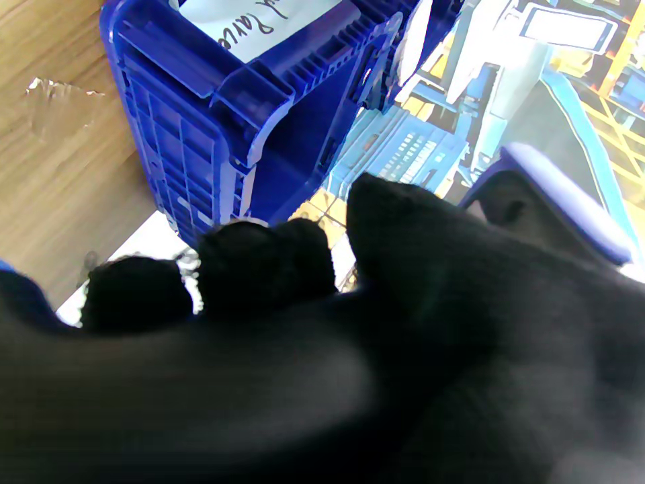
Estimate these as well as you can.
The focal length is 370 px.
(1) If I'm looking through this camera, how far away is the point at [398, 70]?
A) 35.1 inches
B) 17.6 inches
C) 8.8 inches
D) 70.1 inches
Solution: B) 17.6 inches
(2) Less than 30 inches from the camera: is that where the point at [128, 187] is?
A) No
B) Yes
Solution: B) Yes
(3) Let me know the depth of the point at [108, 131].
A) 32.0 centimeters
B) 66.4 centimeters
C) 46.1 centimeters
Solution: A) 32.0 centimeters
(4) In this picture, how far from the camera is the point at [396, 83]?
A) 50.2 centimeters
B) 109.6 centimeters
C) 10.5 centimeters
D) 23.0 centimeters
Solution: A) 50.2 centimeters
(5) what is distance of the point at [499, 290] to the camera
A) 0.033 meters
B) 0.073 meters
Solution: B) 0.073 meters
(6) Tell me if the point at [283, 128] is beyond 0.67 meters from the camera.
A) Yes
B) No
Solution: B) No
